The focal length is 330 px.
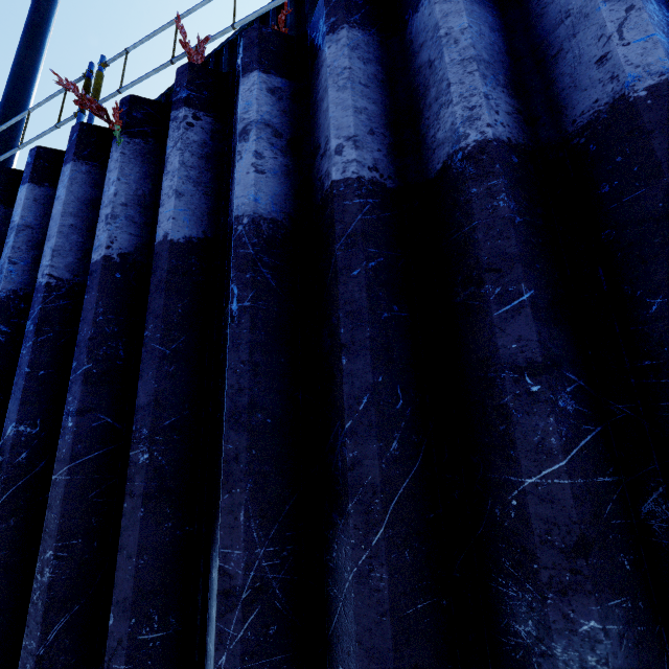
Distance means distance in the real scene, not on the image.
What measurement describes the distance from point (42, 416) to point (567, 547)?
243cm

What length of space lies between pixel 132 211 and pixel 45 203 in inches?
41.8

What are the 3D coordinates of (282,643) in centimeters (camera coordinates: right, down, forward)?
(-17, 103, 111)

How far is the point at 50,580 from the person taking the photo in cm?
145

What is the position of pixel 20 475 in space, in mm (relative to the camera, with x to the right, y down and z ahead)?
(-1652, 739, 1759)

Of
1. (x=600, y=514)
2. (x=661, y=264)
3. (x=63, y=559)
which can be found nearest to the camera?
(x=600, y=514)

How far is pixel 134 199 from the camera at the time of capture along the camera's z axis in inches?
80.0

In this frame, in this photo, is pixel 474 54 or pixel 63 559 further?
pixel 63 559

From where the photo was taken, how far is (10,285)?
7.41 feet

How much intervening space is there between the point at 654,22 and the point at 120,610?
2.77 m

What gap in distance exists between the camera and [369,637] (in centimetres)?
94

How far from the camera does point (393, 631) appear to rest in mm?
930

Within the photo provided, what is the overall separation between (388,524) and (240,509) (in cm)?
53

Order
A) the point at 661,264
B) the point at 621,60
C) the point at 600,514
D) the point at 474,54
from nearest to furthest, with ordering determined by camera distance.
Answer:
the point at 600,514 → the point at 661,264 → the point at 621,60 → the point at 474,54

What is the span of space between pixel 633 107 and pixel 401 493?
139 centimetres

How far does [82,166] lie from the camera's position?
231 cm

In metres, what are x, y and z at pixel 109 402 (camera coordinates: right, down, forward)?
(-1.14, 0.35, 1.70)

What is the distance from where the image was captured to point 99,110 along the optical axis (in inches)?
79.0

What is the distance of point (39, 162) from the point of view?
254 centimetres

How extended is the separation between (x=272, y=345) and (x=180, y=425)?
1.86ft

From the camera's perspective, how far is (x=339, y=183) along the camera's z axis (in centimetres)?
138

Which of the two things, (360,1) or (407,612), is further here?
(360,1)

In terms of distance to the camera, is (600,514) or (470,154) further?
(470,154)
